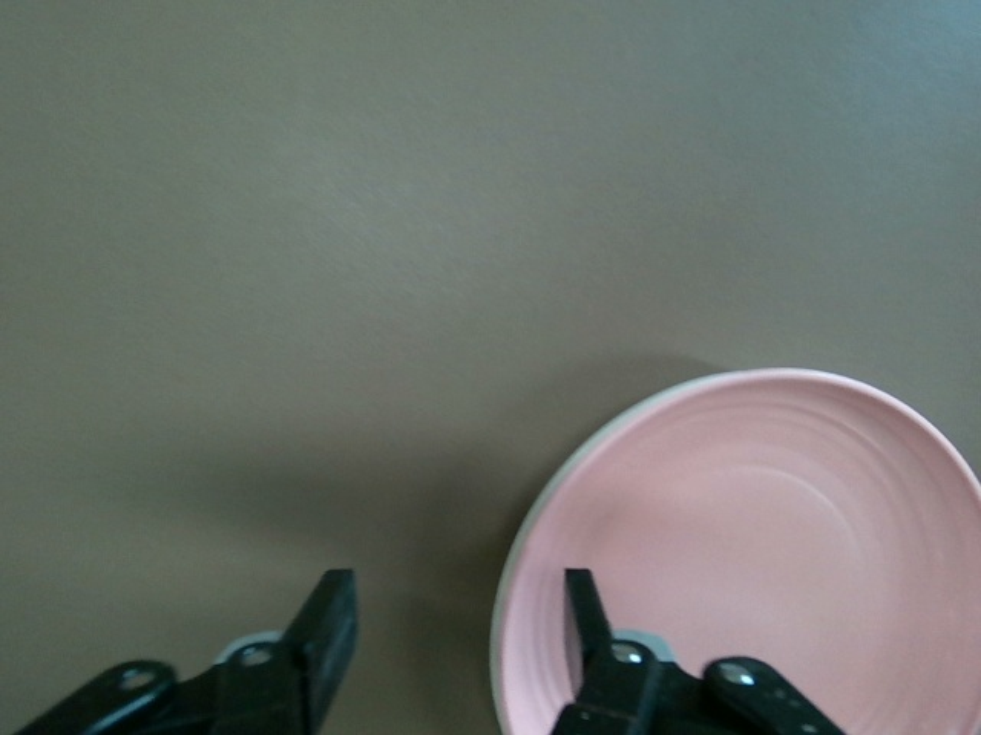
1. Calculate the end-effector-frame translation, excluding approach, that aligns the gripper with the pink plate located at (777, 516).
Slide 118 mm right and 2 mm up.
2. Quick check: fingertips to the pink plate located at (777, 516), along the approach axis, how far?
Roughly 63 mm.
